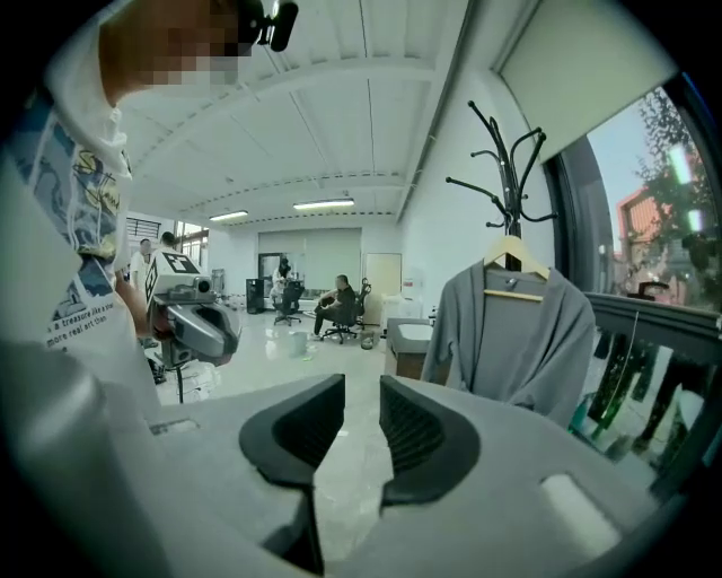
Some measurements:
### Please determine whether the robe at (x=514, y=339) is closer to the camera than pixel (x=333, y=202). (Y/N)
Y

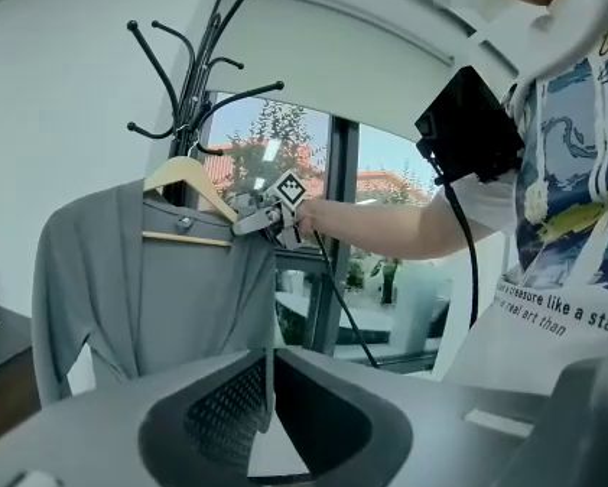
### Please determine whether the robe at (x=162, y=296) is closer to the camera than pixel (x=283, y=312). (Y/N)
Y

